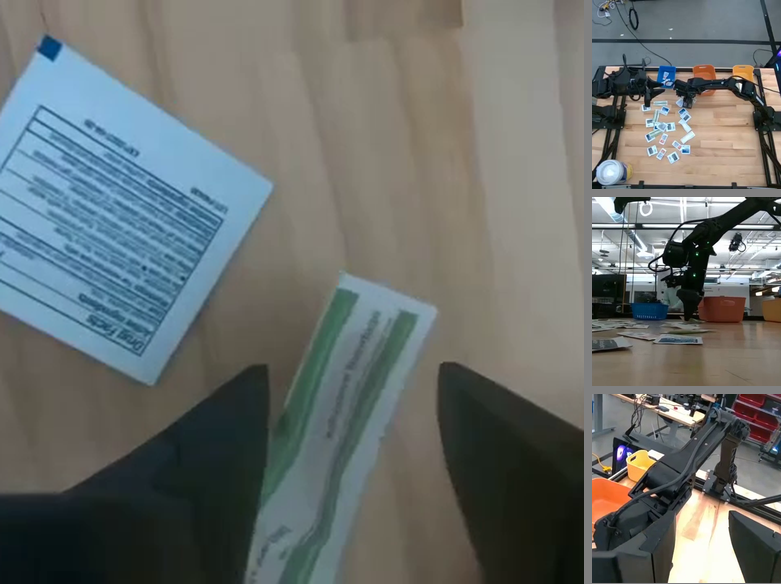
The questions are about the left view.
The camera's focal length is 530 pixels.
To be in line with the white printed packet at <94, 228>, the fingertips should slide 5 cm left.
